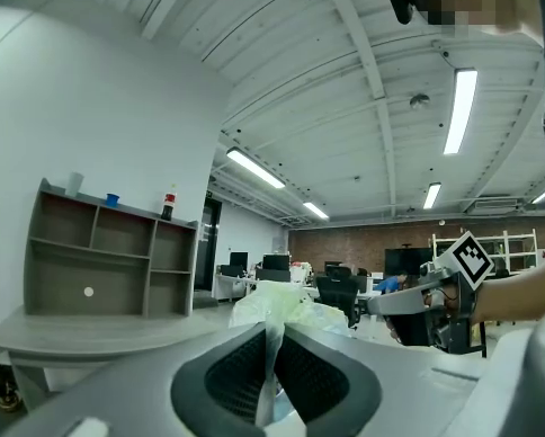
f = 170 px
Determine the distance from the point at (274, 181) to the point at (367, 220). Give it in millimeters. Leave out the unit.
3416
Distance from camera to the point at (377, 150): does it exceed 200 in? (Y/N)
N
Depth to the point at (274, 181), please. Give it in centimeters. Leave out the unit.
284.2
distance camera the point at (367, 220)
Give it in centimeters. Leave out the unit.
470.0
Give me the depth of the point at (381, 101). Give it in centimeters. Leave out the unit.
139.6
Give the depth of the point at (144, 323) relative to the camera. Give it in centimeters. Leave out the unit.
63.3
